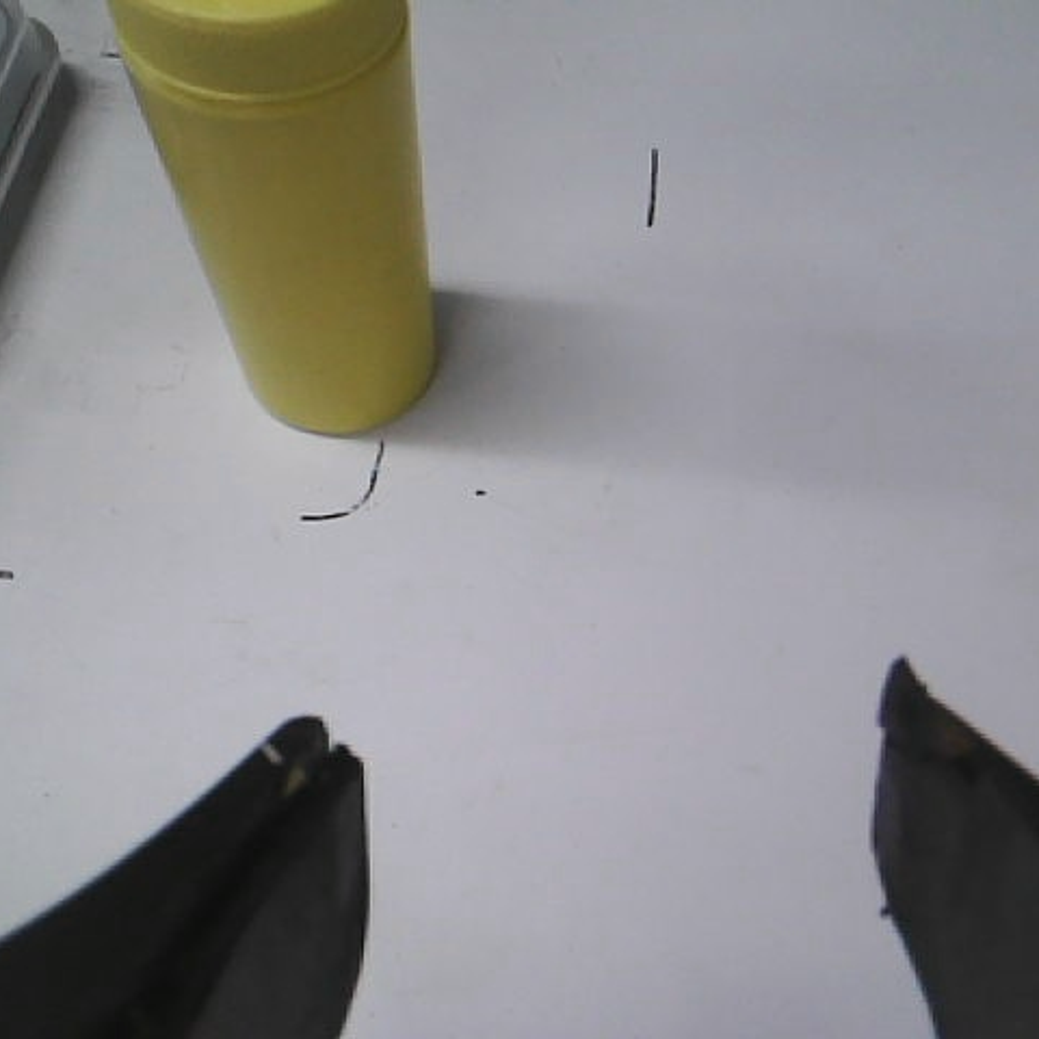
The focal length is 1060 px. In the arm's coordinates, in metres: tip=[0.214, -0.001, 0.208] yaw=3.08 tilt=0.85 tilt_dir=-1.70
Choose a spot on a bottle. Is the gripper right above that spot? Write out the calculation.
Bottle: at (280, 109)
Going straight down, the gripper lands at: (570, 951)
Error right in the picture ≈ -0.063 m
Error up in the picture ≈ 0.150 m
Picture right, in the arm's axes = (cos(yaw), sin(yaw)) = (cos(3.08), sin(3.08)) = (-0.998, 0.062)
Picture up, in the arm's axes = (-sin(yaw), cos(yaw)) = (-0.062, -0.998)
Move = error right × picture right + error up × picture up = -0.063 × (-0.998, 0.062) + 0.150 × (-0.062, -0.998) = (0.054, -0.154) m
New position = tip + move = (0.214, -0.001) + (0.054, -0.154) = (0.268, -0.155) m
Distance to move = √(0.054² + (-0.154)²) = 0.163 m
Lined up (within 0.02 m)? 0.163 ≥ 0.02, so no
